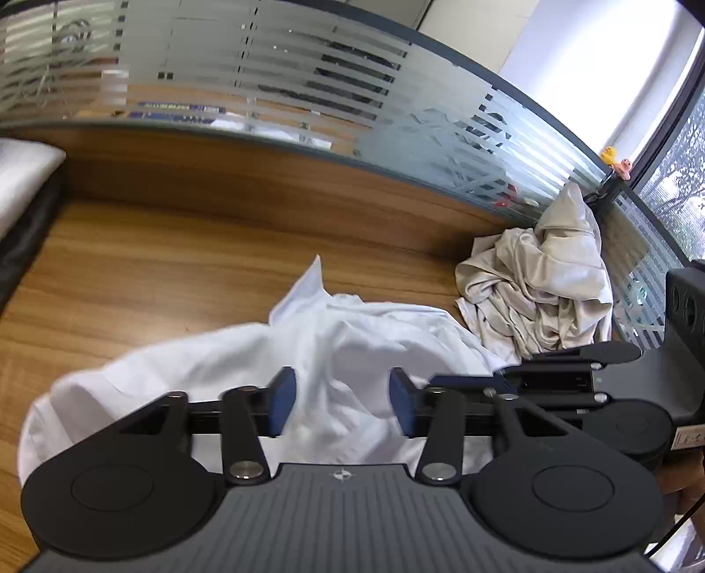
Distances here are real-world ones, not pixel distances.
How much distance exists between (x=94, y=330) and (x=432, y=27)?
6.478 feet

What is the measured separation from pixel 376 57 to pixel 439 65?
89 mm

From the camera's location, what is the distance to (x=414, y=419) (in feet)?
0.308

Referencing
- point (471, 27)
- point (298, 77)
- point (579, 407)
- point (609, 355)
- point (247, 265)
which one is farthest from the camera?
point (471, 27)

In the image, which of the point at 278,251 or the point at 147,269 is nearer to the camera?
the point at 147,269

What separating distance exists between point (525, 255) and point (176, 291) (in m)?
0.558

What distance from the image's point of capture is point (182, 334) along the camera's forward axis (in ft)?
1.150

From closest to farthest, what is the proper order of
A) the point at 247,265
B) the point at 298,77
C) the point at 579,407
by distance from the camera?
the point at 579,407
the point at 298,77
the point at 247,265

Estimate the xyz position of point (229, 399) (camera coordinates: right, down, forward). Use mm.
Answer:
(-37, 33, 91)

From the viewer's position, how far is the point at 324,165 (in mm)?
464

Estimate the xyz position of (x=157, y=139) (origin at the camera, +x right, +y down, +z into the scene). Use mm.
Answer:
(-280, -217, 375)

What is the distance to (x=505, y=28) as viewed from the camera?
869 millimetres

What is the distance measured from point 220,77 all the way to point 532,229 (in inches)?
23.63

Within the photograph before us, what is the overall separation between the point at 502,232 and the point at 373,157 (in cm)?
29.2

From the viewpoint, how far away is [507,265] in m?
0.564

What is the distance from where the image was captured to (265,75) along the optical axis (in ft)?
1.156

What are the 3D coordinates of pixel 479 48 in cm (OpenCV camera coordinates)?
(52.8, -101.5, 102.9)

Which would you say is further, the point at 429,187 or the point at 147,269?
the point at 429,187

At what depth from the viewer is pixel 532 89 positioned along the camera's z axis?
99.9 cm

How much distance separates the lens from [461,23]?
111.0 centimetres

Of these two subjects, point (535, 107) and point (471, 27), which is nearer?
point (535, 107)

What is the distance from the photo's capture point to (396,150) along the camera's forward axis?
0.473 metres

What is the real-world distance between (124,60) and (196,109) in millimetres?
143
